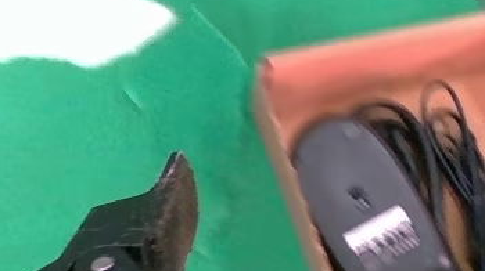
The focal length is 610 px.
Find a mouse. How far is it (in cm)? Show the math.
Position in the image: (370, 213)
Endpoints: (319, 231), (413, 184)
Apparent size = sqrt((413 - 319)^2 + (231 - 184)^2) = 105 px
Real size ≈ 6.0 cm
Distance = focal length * real size / apparent size = 610 * 6.0 / 105 = 34.9 cm
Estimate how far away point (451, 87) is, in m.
0.407
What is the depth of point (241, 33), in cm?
39.5
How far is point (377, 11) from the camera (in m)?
0.433
